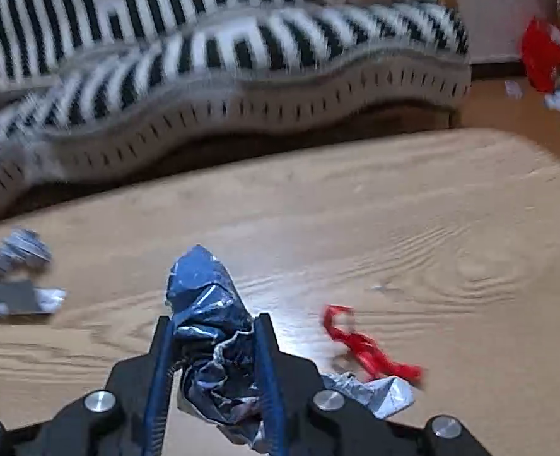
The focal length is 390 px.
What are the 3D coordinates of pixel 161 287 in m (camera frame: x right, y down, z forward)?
(-0.096, 0.048, 0.302)

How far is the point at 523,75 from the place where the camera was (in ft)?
5.349

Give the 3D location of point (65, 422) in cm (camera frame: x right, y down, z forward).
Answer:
(-4.4, 4.2, 6.6)

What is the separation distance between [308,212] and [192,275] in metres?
0.225

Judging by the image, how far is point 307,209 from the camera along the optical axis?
1.158ft

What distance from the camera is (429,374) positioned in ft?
0.697

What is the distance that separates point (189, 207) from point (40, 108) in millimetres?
637

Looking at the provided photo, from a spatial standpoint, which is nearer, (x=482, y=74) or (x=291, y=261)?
(x=291, y=261)

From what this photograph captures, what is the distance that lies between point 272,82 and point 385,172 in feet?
1.448

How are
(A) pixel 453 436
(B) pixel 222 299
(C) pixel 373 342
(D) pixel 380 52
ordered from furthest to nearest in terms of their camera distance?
1. (D) pixel 380 52
2. (C) pixel 373 342
3. (B) pixel 222 299
4. (A) pixel 453 436

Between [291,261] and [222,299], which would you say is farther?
[291,261]

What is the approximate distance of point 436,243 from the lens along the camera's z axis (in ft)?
0.968

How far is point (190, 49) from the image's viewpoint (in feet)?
2.643

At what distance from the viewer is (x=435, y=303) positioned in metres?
0.253

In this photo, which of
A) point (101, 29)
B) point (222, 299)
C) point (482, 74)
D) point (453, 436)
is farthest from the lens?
point (482, 74)

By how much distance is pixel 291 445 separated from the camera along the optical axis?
71mm

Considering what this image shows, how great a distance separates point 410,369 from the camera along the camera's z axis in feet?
0.709

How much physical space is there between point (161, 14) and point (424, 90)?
0.818 m

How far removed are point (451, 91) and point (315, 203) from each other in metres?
0.662

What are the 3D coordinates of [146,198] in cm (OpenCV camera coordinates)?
(-14.6, -3.3, 40.8)

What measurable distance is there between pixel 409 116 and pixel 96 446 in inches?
35.07

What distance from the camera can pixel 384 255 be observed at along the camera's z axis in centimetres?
29.5
